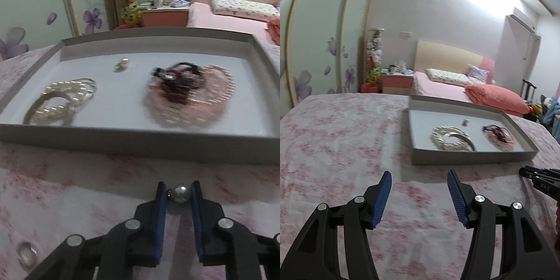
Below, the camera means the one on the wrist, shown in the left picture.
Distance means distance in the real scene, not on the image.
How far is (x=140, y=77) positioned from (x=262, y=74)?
146 mm

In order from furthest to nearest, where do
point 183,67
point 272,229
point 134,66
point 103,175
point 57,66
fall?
1. point 57,66
2. point 134,66
3. point 183,67
4. point 103,175
5. point 272,229

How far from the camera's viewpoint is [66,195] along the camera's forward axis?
14.1 cm

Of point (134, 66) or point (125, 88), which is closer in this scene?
point (125, 88)

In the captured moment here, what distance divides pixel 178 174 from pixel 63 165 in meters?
0.100

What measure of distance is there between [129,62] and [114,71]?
2.8 centimetres

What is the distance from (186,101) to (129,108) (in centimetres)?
5.8

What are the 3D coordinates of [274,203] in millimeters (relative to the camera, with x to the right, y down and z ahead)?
(93, 46, 104)

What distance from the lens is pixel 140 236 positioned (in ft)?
0.244

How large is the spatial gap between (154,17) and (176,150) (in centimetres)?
190.5

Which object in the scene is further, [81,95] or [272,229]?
[81,95]

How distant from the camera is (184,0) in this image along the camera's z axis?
1.606m

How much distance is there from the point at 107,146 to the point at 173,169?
0.172ft

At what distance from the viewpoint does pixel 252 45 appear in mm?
215

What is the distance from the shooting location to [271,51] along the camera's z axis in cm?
24.2

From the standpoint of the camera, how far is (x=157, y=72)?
209 mm

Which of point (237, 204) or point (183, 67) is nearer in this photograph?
point (237, 204)

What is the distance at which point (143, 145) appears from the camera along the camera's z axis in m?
0.134

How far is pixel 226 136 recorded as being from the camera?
0.107 m

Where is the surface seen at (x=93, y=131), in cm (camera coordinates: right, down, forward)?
(-3.3, -0.6, 13.3)

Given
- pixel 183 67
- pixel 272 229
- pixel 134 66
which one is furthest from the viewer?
pixel 134 66

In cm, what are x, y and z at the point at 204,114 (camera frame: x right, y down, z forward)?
(5.6, -2.3, 15.8)

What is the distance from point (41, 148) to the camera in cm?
17.9
